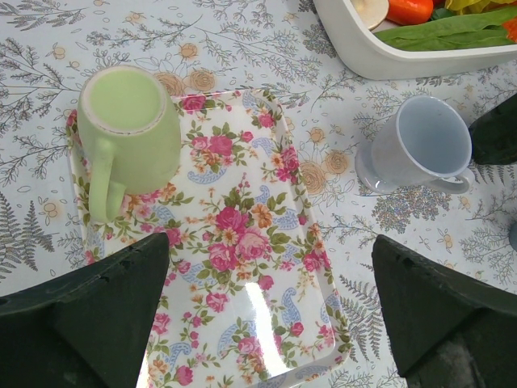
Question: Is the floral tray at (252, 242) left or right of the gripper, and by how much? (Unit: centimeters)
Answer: Left 1.8 centimeters

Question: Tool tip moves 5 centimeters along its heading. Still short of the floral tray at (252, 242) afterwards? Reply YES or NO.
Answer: YES

